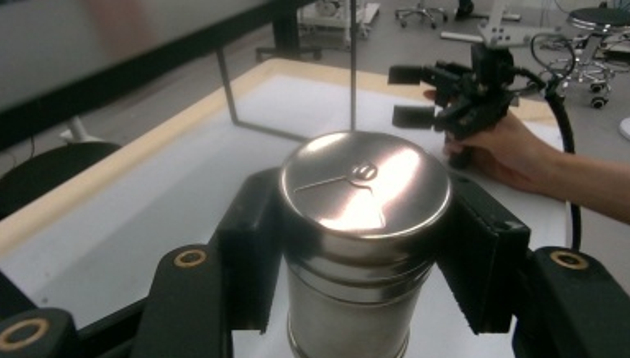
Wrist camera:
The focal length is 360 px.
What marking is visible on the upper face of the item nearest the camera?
A raised wedge-shaped outline

What depth does the camera see the pull-tab lid @ (365, 183) at (cm)? A rough figure will do.
8cm

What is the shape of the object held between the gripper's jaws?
Cylindrical

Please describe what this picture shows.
A black gripper holds a shiny metal canister above a white table with a light wooden edge, while a person's hand holds another black gripper device nearby.

